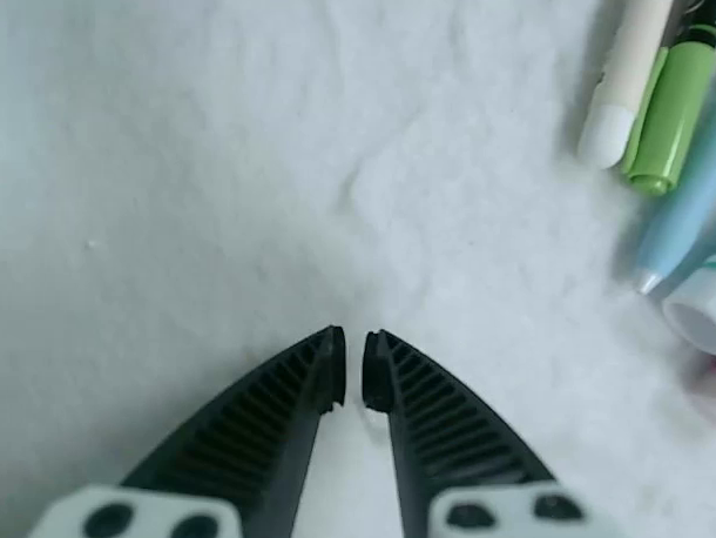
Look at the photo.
From the lens, the spot at <345, 309> is about 14 centimeters away.
The spot at <36, 175> has a depth from the camera of 14 centimeters.
In the real scene, the spot at <677, 495> and the spot at <370, 428> are separated by 8 centimeters, point to point.
distance from the spot at <227, 464> to the spot at <36, 175> is roughly 10 centimeters
